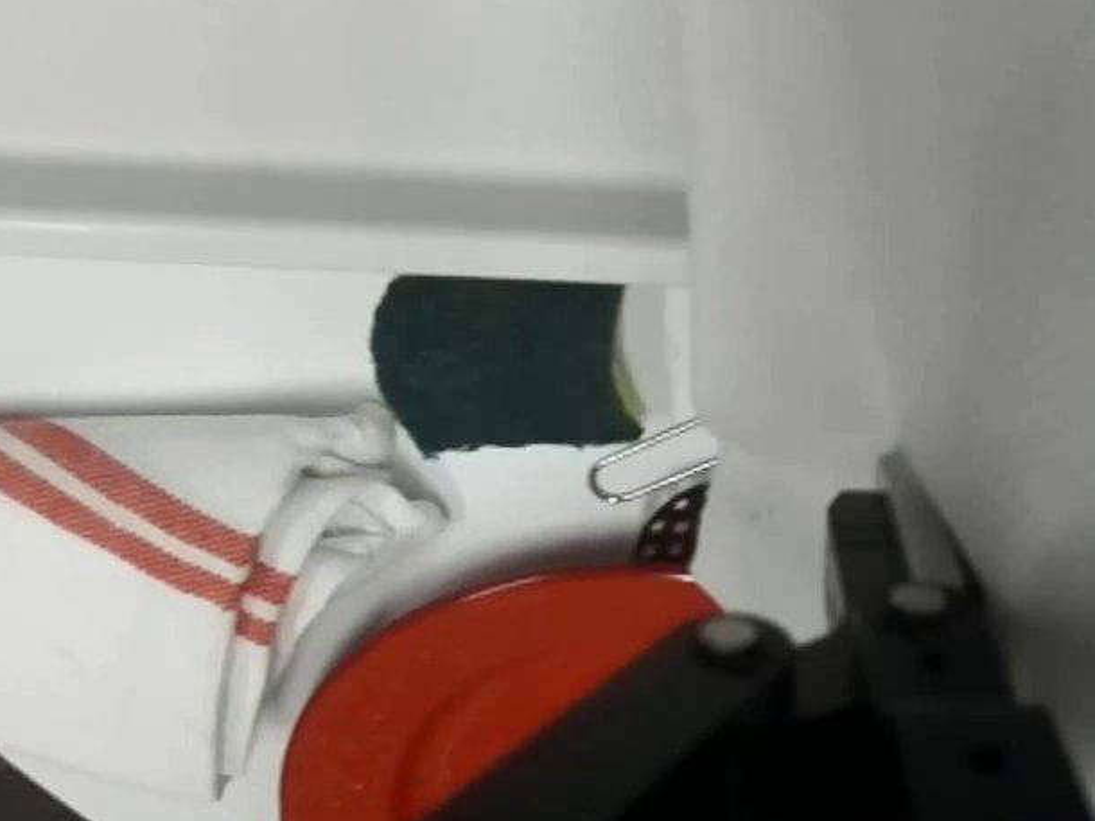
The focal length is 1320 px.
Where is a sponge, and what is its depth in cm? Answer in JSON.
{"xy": [499, 361], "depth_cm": 35.4}
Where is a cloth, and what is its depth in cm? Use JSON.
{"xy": [42, 584], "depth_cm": 37.9}
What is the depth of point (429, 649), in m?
0.402
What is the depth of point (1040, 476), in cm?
13.3
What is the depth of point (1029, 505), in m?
0.134
